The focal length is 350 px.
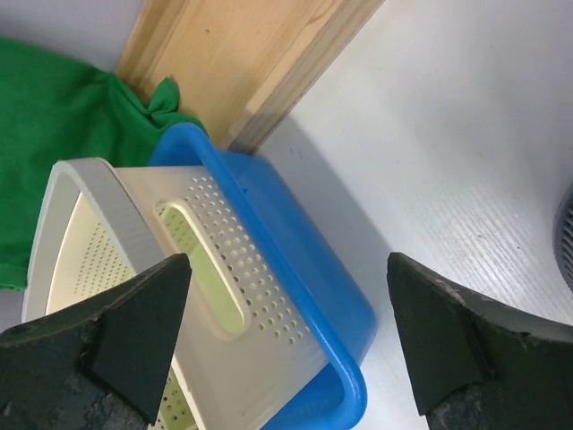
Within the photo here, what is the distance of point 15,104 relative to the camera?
14.81 inches

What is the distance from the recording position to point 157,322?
0.369 ft

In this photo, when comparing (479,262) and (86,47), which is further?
(86,47)

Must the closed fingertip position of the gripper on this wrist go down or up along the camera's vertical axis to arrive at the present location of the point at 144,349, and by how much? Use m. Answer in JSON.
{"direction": "down", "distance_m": 0.021}

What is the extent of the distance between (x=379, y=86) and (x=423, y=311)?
281mm

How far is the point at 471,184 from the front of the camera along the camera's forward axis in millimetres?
304

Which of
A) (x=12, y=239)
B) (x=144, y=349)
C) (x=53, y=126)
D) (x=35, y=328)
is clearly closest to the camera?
(x=35, y=328)

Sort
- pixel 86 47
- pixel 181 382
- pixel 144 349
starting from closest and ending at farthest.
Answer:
1. pixel 144 349
2. pixel 181 382
3. pixel 86 47

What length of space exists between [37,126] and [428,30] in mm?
425

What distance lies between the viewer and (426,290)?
106 mm

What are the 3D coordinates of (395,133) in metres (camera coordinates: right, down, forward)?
(0.099, -0.078, 0.337)

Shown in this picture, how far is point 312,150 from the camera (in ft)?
1.289

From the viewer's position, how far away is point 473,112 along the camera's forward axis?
29.5 centimetres

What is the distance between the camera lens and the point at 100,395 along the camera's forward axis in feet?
0.261

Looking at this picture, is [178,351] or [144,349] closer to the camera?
[144,349]

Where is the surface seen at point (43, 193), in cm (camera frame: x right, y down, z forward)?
(-29.4, -2.5, 40.8)

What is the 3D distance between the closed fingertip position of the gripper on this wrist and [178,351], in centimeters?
10.7

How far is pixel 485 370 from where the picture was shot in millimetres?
74

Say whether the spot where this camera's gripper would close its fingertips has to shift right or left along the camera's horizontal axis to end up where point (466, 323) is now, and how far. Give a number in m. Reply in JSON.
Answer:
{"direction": "right", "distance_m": 0.044}

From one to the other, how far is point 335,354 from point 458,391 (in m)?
0.186

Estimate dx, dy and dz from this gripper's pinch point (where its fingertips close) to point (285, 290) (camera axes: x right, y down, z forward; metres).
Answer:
(-0.003, 0.044, 0.139)

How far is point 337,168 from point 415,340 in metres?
0.278

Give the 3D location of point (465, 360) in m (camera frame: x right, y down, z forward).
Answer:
(0.041, 0.035, 0.083)

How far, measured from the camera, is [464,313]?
85 mm

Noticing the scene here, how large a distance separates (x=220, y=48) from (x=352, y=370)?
40.2cm

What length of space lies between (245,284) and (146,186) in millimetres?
111

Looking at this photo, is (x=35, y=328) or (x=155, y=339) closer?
(x=35, y=328)
